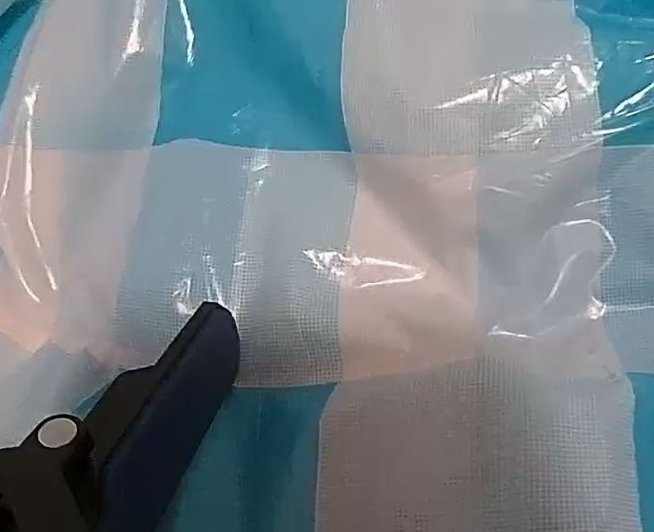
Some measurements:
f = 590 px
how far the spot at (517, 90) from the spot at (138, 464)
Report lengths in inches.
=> approx. 4.1 inches
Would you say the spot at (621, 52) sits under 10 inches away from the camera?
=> yes
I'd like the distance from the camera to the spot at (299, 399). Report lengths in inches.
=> approx. 4.4 inches
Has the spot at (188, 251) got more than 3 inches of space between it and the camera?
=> yes
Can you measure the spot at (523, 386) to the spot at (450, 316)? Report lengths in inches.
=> approx. 0.8 inches
